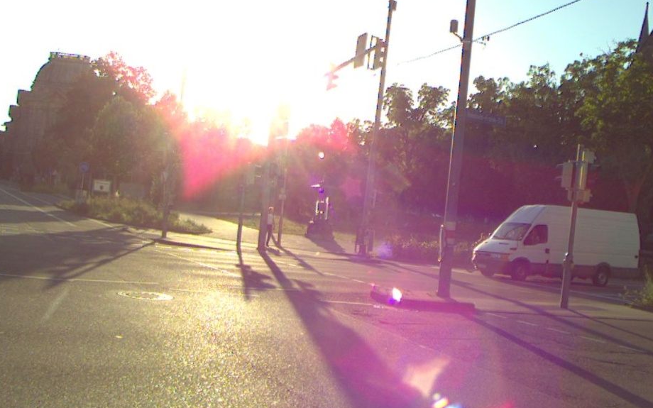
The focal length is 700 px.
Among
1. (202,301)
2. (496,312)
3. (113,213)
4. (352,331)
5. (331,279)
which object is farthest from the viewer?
(113,213)

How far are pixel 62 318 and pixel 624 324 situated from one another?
10.6 metres

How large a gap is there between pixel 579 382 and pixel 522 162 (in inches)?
1826

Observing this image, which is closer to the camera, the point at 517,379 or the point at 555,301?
the point at 517,379

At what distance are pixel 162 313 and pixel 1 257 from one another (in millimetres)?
5958

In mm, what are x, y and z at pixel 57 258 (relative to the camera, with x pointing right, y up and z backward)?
(-5365, -1057, -14081)

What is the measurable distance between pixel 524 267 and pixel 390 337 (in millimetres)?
16469

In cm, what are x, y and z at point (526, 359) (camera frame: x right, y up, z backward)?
(248, -186, -858)

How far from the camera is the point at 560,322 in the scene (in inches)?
503

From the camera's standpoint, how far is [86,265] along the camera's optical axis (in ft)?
43.8

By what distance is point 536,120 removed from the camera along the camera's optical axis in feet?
170

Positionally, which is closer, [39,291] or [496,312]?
[39,291]

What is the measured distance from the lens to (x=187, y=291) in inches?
438

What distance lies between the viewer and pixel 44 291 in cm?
942

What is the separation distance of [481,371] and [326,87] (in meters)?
15.8

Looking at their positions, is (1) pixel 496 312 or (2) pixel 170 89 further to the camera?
(2) pixel 170 89

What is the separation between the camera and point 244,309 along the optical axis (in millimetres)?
9980

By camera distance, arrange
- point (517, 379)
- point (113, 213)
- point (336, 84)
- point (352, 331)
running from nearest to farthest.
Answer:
point (517, 379), point (352, 331), point (336, 84), point (113, 213)

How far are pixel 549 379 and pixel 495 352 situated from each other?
1413 mm

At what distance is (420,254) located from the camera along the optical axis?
32934 millimetres

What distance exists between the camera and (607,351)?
9984 millimetres

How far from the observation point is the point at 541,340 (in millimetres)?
10365

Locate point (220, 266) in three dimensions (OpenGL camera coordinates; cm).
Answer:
(-249, -142, -1647)
